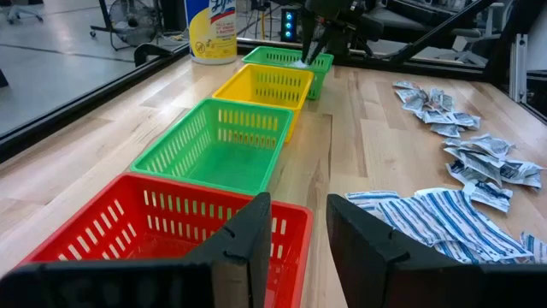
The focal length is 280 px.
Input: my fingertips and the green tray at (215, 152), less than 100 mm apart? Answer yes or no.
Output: No.
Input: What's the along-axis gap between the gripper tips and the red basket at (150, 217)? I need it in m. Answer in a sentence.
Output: In the pointing direction, the distance still to close between the jaws and the red basket at (150, 217) is 0.119 m.
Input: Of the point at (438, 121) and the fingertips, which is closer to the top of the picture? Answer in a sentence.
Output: The point at (438, 121) is closer to the top edge than the fingertips.
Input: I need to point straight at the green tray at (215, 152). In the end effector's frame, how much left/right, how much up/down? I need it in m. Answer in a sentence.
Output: The alignment correction needed for the green tray at (215, 152) in the end effector's frame is 0.091 m to the left and 0.065 m down.
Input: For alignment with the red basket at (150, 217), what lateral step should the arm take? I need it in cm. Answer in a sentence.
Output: Laterally, the red basket at (150, 217) lies away from the gripper tips by 12.4 cm to the left.
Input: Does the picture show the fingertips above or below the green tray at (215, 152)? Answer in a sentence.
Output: In the picture, the fingertips are below the green tray at (215, 152).
